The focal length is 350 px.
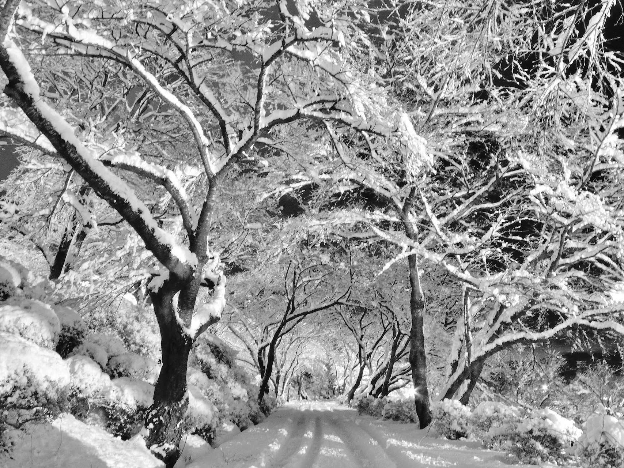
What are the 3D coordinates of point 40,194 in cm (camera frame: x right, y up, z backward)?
(-825, 120, -1108)

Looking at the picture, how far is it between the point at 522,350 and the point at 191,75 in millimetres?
14761

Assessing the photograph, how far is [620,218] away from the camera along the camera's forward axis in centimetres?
755

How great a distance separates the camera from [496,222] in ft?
31.4

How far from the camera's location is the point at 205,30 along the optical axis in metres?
6.33

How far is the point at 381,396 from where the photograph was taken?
18.4 metres

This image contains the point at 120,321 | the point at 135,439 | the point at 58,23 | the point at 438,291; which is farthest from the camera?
the point at 438,291

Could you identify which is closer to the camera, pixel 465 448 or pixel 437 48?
pixel 437 48

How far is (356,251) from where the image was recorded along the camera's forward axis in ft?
59.9

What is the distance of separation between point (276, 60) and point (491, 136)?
21.6ft

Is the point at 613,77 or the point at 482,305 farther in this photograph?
the point at 482,305

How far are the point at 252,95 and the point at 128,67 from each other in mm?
2515

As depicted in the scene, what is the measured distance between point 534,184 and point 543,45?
20.0ft

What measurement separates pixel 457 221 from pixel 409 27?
381 inches

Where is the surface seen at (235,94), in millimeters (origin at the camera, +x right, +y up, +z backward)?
(-1846, 3366, -8648)

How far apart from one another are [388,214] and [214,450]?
842 centimetres

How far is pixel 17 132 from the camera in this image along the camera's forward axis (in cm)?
489

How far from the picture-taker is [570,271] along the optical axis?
383 inches

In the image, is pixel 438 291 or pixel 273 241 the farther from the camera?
pixel 438 291

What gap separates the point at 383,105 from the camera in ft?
20.1

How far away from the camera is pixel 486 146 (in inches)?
384

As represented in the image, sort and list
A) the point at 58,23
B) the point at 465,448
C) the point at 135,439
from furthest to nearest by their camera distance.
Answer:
the point at 465,448 → the point at 135,439 → the point at 58,23

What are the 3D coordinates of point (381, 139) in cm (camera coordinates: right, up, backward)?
(143, 192, -717)
